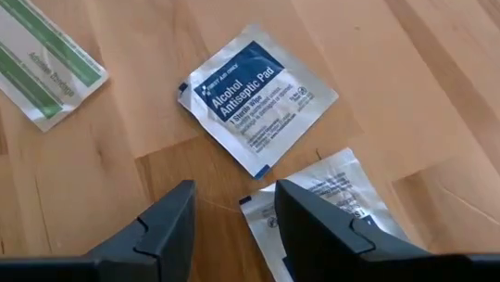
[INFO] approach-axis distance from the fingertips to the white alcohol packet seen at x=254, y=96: 0.030m.
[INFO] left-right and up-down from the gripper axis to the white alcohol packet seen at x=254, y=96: Right 0.007m; up 0.029m.
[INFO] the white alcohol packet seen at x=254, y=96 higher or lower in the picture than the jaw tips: Higher.
